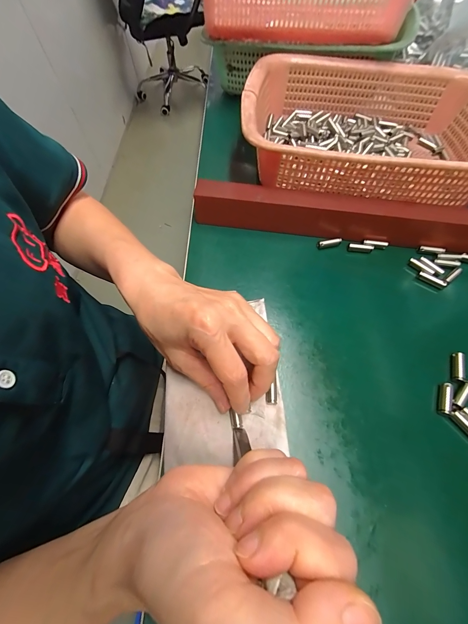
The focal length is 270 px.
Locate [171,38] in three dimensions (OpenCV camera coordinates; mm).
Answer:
(-416, -1831, 1792)

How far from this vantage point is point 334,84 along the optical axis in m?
0.366

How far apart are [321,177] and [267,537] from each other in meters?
0.301

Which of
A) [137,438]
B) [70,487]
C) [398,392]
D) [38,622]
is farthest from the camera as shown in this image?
[398,392]

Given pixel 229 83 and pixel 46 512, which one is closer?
pixel 46 512

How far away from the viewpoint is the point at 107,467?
0.994 ft

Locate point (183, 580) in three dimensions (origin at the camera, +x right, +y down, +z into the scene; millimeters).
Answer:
(-16, 88, 88)

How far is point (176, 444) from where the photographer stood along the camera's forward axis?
0.185m

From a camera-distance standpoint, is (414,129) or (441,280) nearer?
(441,280)

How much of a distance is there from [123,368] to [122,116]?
2306 millimetres

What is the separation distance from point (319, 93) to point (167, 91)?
2.147 meters

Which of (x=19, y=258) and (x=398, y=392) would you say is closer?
(x=19, y=258)

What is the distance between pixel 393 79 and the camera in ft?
1.157

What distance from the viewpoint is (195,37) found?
1.981 m

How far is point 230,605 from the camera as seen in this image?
0.262ft

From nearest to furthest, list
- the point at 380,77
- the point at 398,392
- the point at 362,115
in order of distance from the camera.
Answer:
the point at 380,77 < the point at 362,115 < the point at 398,392

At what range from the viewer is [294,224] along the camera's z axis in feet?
0.941

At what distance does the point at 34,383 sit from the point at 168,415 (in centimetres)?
8.9

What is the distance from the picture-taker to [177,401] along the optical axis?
7.79 inches

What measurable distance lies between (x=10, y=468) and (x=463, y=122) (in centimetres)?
58.4

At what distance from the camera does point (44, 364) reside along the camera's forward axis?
18.1 centimetres

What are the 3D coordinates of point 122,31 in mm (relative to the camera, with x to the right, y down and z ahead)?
(-770, -1939, 1846)

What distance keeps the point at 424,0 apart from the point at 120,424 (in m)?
0.754
